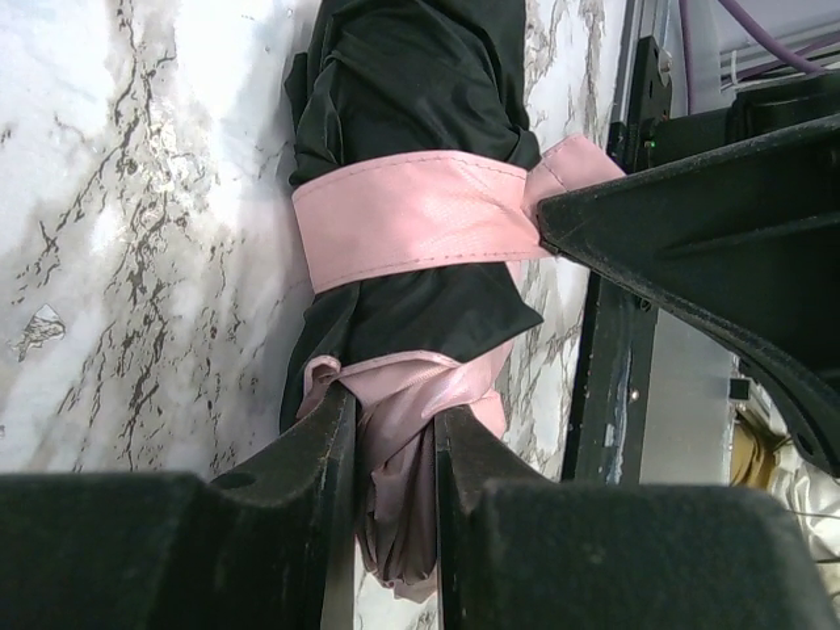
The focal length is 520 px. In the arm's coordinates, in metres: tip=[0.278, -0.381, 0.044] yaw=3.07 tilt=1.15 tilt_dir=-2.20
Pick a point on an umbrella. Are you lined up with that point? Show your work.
Umbrella: pixel (418, 151)
Spot straight below the gripper: (401, 385)
Offset right in the picture ≈ -0.008 m, after correcting for the viewing angle (in raw pixels, the point is right of the landing spot)
Offset up in the picture ≈ 0.063 m
Picture right, in the arm's axes = (cos(yaw), sin(yaw)) = (cos(3.07), sin(3.07)) = (-0.997, 0.072)
Picture up, in the arm's axes = (-sin(yaw), cos(yaw)) = (-0.072, -0.997)
Move = offset right × picture right + offset up × picture up = -0.008 × (-0.997, 0.072) + 0.063 × (-0.072, -0.997) = (0.003, -0.063) m
Goal = tip + move = (0.278, -0.381) + (0.003, -0.063) = (0.281, -0.444) m
Distance to move = √(0.003² + (-0.063)²) = 0.063 m
Lined up (within 0.02 m)? 0.063 ≥ 0.02, so no
